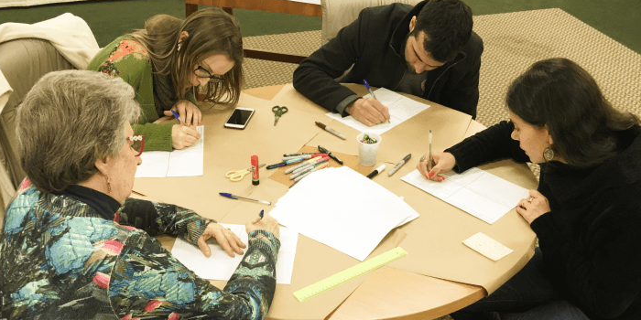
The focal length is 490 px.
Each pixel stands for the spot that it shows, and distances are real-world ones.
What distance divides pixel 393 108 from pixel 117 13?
3279mm

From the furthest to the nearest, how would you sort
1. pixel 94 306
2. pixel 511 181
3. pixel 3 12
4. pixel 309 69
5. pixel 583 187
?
1. pixel 3 12
2. pixel 309 69
3. pixel 511 181
4. pixel 583 187
5. pixel 94 306

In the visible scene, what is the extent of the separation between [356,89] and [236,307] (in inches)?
48.3

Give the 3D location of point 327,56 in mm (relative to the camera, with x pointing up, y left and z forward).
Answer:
(435, -29, 2074)

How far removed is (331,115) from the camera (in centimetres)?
183

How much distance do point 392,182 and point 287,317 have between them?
595mm

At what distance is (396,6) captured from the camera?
2060 mm

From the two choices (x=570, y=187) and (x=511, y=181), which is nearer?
(x=570, y=187)

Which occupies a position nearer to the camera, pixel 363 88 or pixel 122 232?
pixel 122 232

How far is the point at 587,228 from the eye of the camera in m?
1.27

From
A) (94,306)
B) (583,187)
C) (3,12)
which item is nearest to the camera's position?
(94,306)

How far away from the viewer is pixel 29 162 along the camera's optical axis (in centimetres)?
95

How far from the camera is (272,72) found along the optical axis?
141 inches

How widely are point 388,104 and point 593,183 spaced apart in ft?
2.77

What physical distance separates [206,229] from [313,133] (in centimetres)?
60

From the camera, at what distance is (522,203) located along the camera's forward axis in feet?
4.58

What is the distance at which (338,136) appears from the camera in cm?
171

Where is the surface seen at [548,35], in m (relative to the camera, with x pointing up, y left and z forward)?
(1.05, -1.92, 4.18)

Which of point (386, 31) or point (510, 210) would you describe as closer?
point (510, 210)

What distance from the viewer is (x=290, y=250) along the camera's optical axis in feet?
4.10

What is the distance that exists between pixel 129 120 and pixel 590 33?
169 inches

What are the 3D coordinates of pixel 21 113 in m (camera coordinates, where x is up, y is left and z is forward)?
(0.09, 0.58, 0.96)

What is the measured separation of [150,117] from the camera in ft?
5.85
